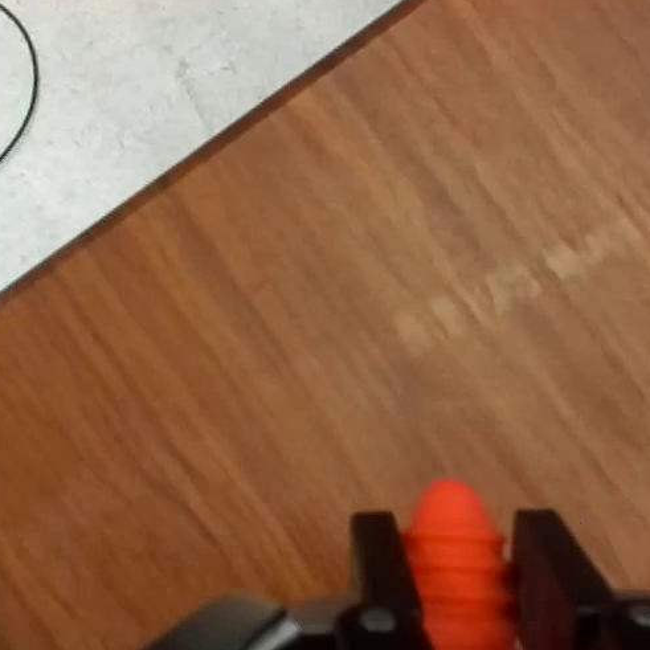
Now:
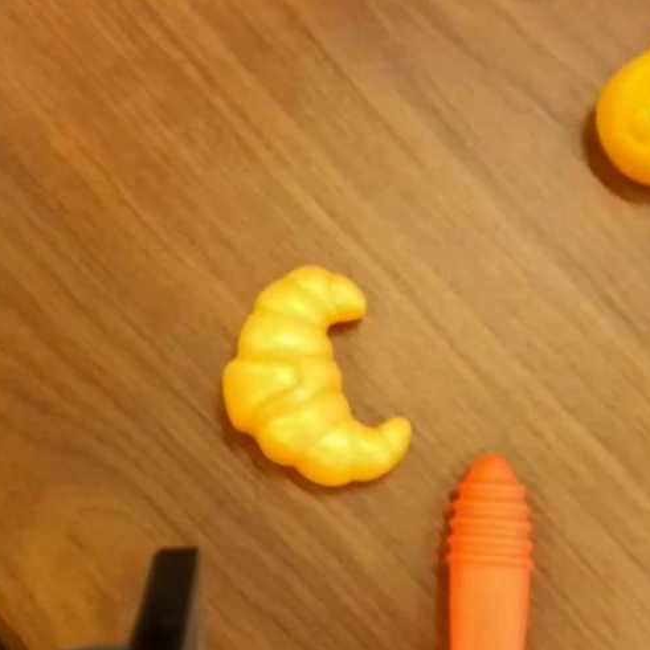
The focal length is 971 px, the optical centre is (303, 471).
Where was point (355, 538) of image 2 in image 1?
out of view
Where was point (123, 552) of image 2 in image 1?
out of view
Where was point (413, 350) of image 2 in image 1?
out of view
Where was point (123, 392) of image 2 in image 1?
out of view
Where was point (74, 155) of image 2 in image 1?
[35, 587]
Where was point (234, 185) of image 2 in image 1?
hidden
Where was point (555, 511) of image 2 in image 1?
out of view
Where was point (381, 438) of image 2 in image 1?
out of view
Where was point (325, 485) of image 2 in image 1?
out of view
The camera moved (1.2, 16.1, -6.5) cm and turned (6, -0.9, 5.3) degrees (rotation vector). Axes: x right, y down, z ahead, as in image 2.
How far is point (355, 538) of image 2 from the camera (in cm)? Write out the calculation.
Same point in image 1: out of view, so can't triangulate
Estimated depth: about 28.8 cm
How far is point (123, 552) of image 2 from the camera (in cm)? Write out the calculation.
Same point in image 1: out of view, so can't triangulate
Estimated depth: about 28.9 cm
